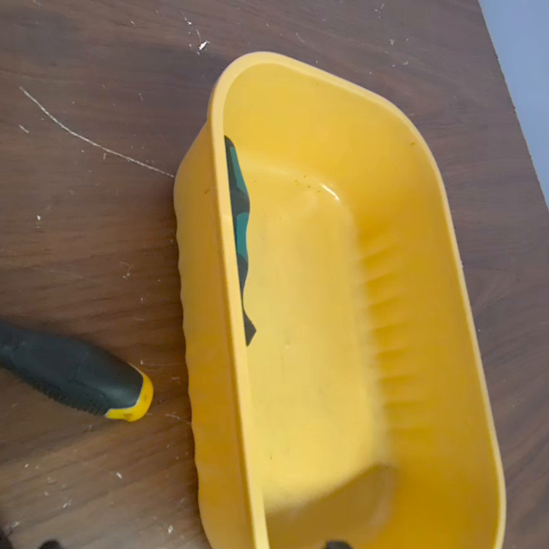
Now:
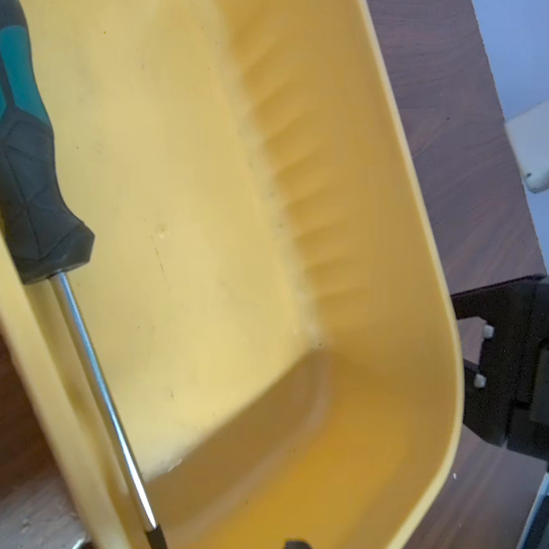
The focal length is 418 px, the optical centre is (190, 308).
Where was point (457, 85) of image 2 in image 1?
[528, 255]
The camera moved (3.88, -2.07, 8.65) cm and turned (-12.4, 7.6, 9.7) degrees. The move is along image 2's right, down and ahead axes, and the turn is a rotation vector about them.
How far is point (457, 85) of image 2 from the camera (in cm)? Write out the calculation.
Match in image 1: (528, 255)
Lens distortion: small, but non-square pixels can throw off triangulation
Depth: about 36.4 cm
